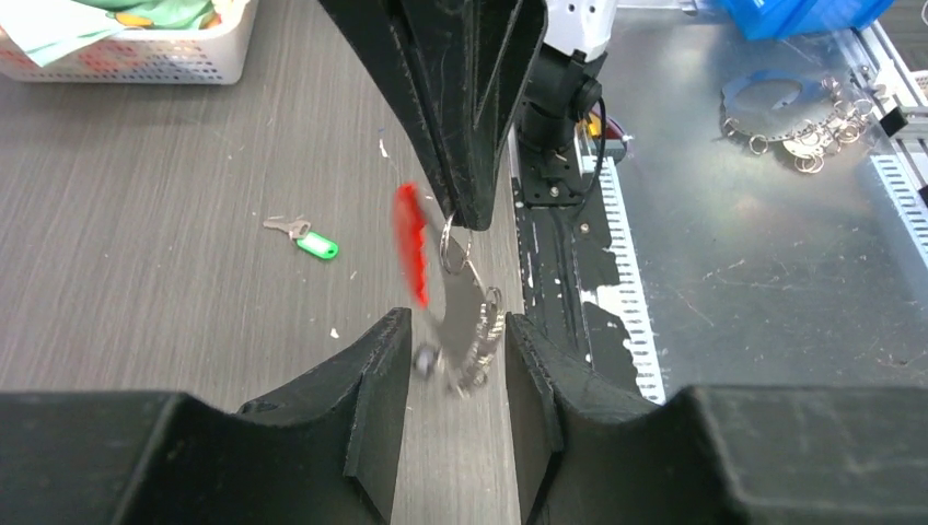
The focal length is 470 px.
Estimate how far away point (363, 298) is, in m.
0.48
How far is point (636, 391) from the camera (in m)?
0.45
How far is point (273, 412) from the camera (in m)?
0.07
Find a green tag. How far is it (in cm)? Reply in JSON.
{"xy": [314, 243], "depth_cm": 50.3}
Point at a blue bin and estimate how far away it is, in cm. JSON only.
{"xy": [775, 24], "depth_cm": 65.9}
